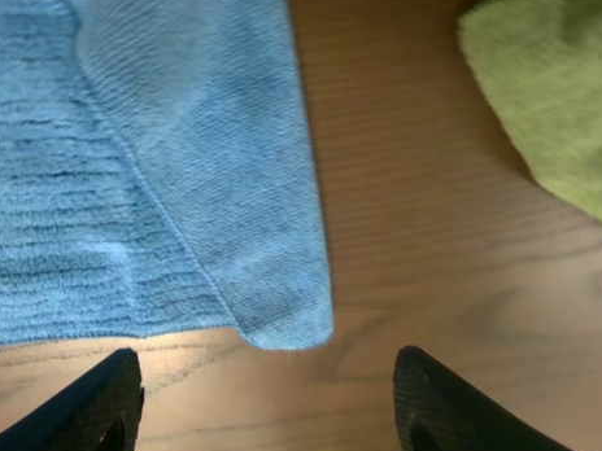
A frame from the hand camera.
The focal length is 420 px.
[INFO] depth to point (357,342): 0.244 metres
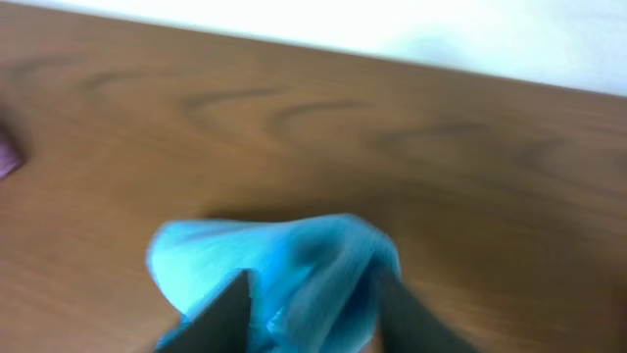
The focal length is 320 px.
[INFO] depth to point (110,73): 0.335 metres
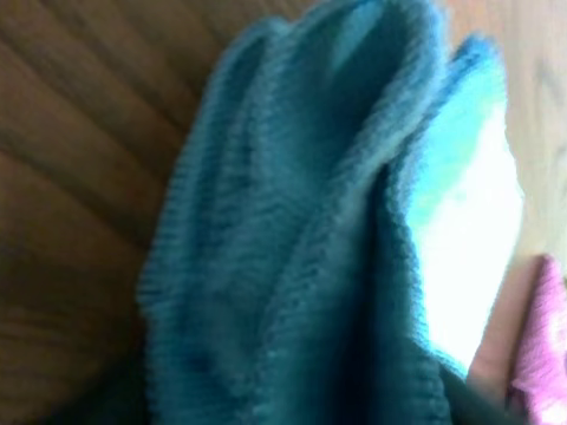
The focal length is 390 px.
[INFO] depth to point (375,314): 0.069 metres
